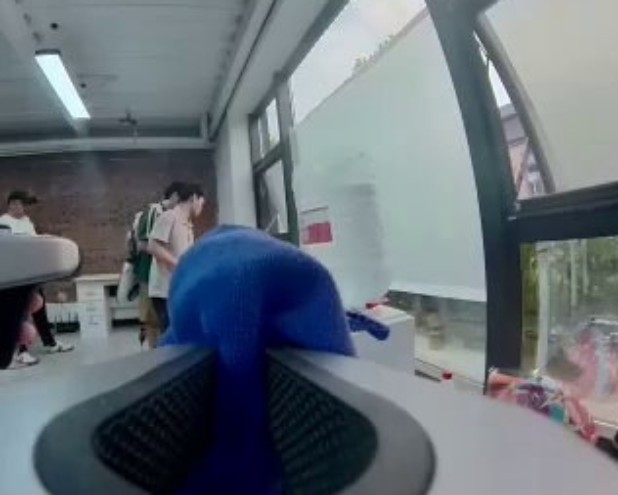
Work out how much farther pixel x=110, y=192 lies from the camera than pixel x=92, y=65 does. A rough figure will do.

1.4m, approximately.

Has pixel x=53, y=73 got more than 0.7m of space between it and the camera?

yes

pixel x=519, y=280 or pixel x=282, y=116 nearer to camera

The closer one is pixel x=519, y=280.

Distance from camera to pixel x=394, y=194: does it exceed 4m?

no

distance from camera to pixel x=55, y=167? A rough figure will do.

Estimated at 3.1m.

